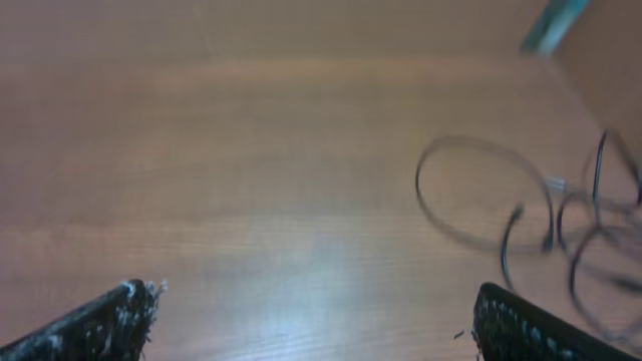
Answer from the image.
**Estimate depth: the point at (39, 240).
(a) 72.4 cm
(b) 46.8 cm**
b

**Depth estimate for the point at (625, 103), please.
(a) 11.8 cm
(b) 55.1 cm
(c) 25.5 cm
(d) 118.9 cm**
b

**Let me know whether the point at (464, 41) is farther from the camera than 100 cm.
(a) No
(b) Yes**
a

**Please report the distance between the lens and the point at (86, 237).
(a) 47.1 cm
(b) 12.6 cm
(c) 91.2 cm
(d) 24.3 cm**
a

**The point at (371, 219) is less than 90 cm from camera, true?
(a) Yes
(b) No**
a

